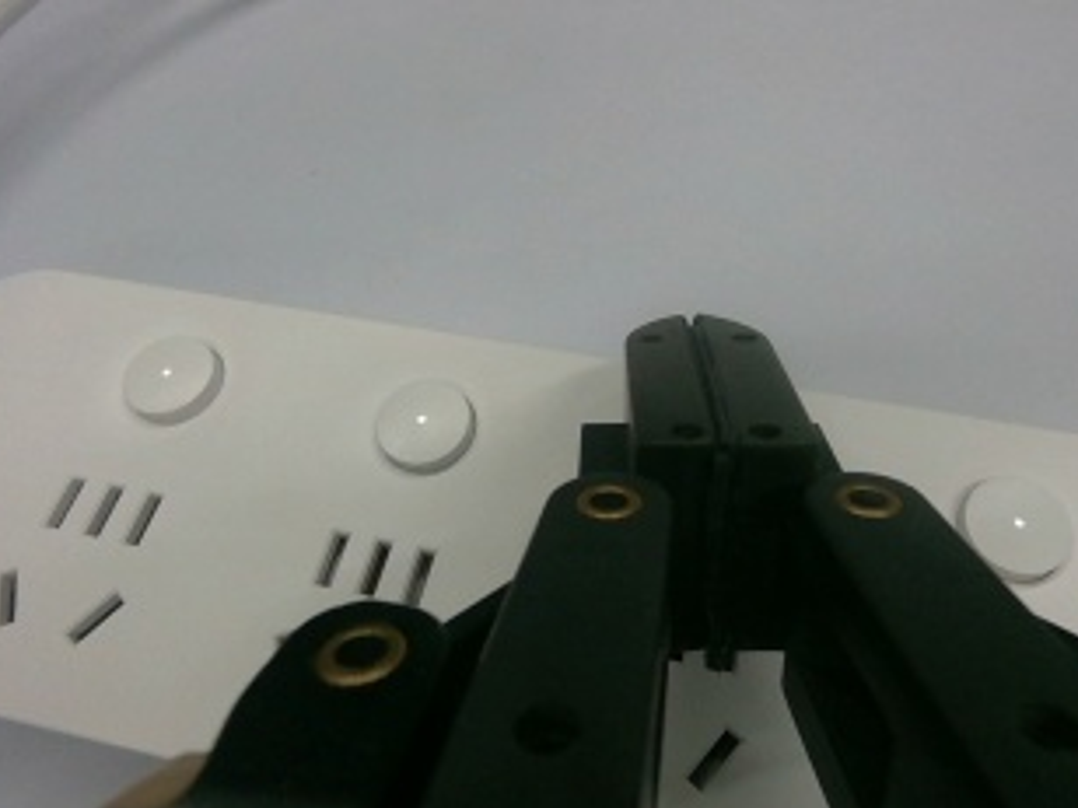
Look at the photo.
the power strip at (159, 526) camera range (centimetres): 10.8
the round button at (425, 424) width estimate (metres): 0.015
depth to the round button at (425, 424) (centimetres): 11.2
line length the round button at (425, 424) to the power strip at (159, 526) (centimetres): 4.0
